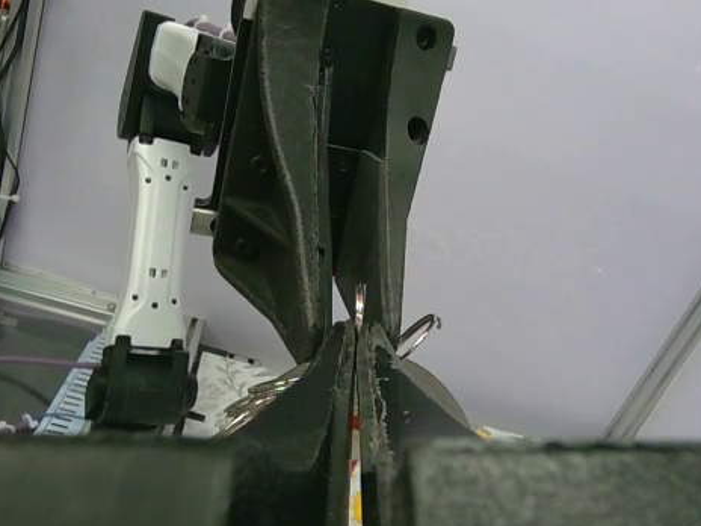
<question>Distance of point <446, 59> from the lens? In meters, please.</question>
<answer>The camera is 0.200 meters from point <446, 59>.</answer>
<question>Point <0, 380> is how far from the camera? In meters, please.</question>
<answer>0.658 meters, roughly.</answer>
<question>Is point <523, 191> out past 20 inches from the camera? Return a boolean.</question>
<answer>true</answer>
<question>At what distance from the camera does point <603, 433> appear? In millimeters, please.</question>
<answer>Close to 1027 millimeters.</answer>
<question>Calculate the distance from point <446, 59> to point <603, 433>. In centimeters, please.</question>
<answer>Around 99.5 centimeters, point to point.</answer>
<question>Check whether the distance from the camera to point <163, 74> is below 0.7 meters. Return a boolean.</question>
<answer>true</answer>
